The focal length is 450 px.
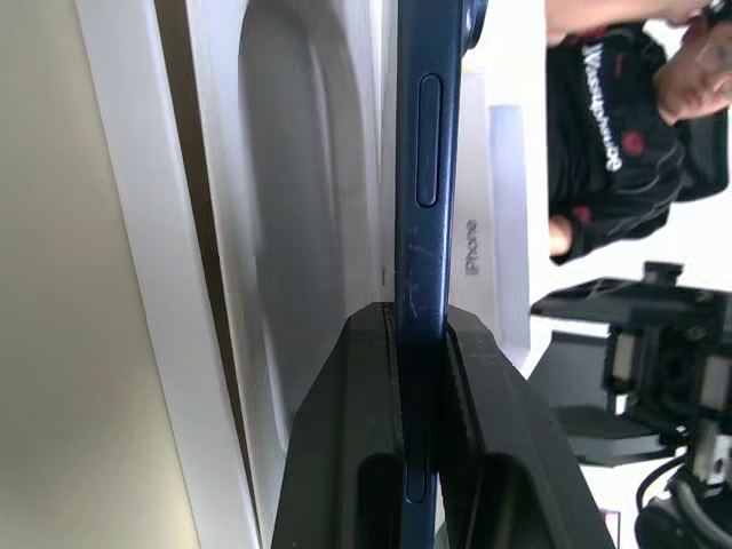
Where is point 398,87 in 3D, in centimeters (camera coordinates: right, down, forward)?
(0.5, -2.9, 6.9)

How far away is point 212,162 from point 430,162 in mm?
36

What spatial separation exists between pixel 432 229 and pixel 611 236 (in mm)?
1021

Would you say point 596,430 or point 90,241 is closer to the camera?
point 90,241

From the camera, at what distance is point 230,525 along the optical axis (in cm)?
10.4

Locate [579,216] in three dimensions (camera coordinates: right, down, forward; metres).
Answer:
(0.446, -0.126, 0.937)

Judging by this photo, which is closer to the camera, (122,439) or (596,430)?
(122,439)

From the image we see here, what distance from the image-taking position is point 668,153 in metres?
0.904

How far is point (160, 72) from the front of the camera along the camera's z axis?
7.0 cm

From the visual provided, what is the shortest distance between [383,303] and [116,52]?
0.065 m

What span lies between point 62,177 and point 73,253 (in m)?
0.014

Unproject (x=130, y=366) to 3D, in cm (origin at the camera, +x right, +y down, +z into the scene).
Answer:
(-4.9, 1.9, 9.2)

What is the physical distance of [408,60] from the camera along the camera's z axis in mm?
68

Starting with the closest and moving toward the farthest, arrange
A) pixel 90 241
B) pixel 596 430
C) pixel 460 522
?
pixel 460 522
pixel 90 241
pixel 596 430

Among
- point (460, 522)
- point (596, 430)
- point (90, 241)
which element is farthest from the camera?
point (596, 430)

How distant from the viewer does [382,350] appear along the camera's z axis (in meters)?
0.074

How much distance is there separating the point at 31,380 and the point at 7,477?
17 millimetres

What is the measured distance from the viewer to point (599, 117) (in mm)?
895

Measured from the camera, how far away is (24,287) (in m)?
0.078

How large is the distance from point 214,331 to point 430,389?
43 mm

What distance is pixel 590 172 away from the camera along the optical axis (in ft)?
3.010

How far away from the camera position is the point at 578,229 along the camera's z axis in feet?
3.089
